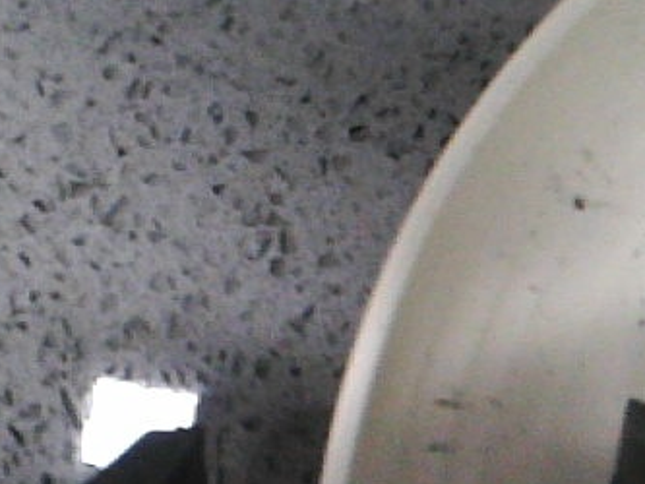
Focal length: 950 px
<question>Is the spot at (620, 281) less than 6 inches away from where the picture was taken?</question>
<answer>Yes.</answer>
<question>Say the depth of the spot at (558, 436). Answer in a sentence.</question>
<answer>That's 5.0 inches.</answer>
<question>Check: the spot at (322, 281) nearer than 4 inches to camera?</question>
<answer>No.</answer>
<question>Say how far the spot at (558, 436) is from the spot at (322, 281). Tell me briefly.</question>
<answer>Estimated: 1.5 inches.</answer>
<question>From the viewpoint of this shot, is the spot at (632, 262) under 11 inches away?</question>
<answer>Yes.</answer>
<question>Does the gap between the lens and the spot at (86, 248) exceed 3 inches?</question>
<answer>Yes.</answer>
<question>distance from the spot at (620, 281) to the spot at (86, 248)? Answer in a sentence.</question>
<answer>My estimate is 2.9 inches.</answer>
